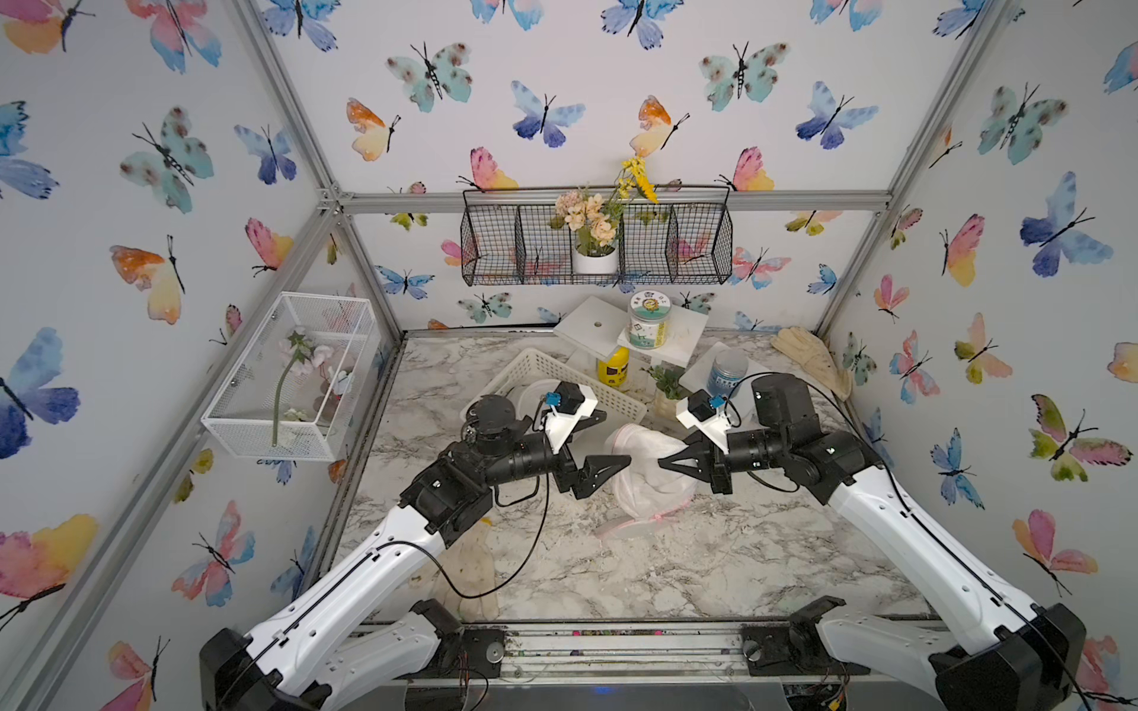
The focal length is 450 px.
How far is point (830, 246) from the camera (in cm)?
107.7
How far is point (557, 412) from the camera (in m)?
0.545
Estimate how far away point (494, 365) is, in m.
1.172
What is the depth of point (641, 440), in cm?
67.4
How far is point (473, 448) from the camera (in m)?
0.498
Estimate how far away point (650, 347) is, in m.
0.884
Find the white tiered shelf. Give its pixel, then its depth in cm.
(597, 327), 103.3 cm
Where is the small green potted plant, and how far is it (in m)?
(667, 378), 1.009 m
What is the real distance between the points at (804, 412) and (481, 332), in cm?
92.9
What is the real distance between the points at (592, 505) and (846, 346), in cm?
78.7
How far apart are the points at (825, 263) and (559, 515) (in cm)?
88.1
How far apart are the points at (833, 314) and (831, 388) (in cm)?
21.7
